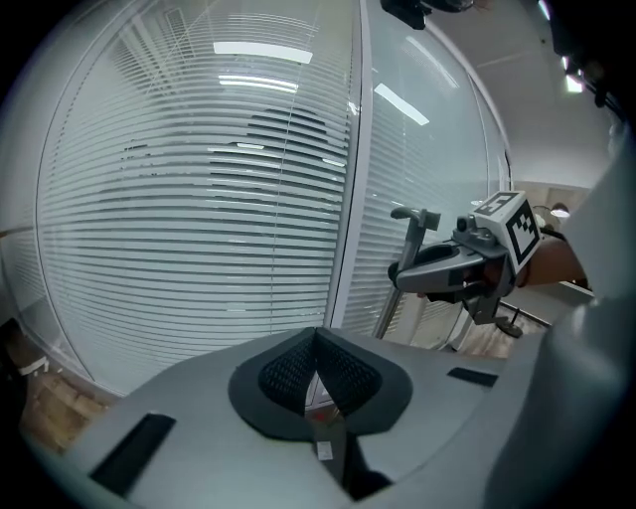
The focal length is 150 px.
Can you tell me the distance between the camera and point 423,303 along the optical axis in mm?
394

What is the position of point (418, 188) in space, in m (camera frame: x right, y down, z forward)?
(0.327, -0.219, 0.398)

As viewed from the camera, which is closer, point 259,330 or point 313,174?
point 313,174

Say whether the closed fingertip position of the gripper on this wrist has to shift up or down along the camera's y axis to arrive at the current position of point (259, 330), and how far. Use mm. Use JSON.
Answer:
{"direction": "down", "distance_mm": 131}

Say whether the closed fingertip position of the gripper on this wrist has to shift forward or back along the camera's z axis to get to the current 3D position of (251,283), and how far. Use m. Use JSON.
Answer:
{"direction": "forward", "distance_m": 0.202}

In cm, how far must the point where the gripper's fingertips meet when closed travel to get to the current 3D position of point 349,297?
31.5

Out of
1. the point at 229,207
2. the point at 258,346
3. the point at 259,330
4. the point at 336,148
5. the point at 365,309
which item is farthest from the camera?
the point at 365,309

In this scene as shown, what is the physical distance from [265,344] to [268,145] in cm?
33.4

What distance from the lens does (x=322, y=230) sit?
33.8 cm

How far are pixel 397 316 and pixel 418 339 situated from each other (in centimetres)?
40.5

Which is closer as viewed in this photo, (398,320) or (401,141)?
(401,141)

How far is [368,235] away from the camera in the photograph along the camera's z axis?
0.376 m

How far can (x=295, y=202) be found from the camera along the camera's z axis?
0.303 m

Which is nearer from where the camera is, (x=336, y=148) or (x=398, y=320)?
(x=336, y=148)

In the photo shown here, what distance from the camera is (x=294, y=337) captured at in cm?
9.1

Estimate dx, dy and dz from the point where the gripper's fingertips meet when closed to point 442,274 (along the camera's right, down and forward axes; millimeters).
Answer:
(124, -35, 19)

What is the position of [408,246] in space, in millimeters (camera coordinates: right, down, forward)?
(105, -12, 153)

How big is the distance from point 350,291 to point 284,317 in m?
0.187

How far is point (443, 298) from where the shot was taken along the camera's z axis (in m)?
0.168

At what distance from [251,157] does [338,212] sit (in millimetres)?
219

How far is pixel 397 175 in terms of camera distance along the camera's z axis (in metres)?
0.363

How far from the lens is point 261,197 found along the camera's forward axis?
0.913ft

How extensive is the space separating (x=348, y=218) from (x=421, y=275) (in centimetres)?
22.2

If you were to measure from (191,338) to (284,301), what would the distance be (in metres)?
0.263

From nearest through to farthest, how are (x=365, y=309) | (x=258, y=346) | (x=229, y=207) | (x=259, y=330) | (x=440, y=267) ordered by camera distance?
(x=258, y=346) < (x=440, y=267) < (x=229, y=207) < (x=259, y=330) < (x=365, y=309)

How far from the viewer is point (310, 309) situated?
37.6 cm

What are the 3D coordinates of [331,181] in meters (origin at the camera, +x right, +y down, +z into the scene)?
(0.035, -0.171, 0.317)
